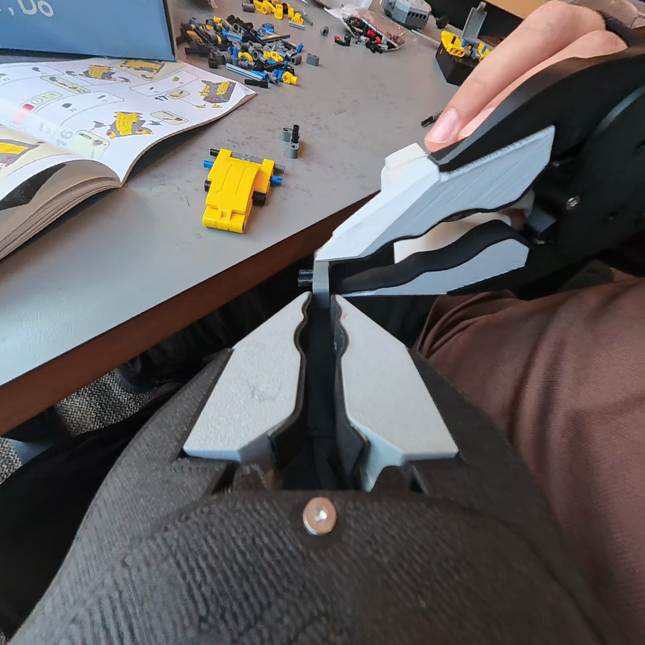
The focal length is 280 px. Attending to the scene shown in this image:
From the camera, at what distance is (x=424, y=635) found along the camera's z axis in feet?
0.12

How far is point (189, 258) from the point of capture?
0.16 meters

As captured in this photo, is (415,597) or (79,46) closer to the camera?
(415,597)

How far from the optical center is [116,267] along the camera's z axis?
0.483 feet

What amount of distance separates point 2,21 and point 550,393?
1.453 ft

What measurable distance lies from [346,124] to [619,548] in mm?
344

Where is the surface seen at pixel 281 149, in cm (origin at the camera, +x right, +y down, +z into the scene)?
(-3.4, -14.7, 23.5)

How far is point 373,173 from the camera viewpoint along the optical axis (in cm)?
24.4

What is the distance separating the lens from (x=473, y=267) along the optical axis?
0.464ft

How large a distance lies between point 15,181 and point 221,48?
0.950 ft

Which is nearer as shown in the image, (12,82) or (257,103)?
(12,82)

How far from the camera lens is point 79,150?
177mm

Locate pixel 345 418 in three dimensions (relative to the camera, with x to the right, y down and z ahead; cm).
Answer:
(0.6, 2.5, 7.2)

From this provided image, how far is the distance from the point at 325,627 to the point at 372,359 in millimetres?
62

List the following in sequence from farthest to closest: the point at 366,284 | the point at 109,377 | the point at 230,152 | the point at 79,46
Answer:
the point at 109,377 > the point at 79,46 > the point at 230,152 > the point at 366,284

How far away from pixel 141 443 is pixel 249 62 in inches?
15.18

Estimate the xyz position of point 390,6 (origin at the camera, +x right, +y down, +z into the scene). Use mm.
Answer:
(128, -592, 518)

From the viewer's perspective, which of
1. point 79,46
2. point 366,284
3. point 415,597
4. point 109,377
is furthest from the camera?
point 109,377

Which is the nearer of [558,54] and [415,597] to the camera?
[415,597]

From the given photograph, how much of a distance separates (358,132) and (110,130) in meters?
0.21

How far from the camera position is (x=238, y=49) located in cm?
30.4

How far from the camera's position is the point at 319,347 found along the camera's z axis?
246 millimetres

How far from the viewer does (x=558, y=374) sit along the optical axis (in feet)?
0.45
